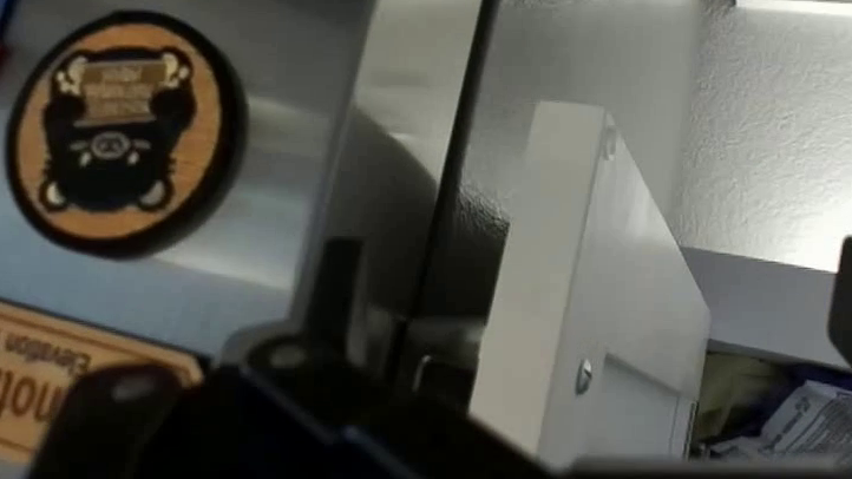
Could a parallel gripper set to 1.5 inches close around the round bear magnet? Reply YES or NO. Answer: NO
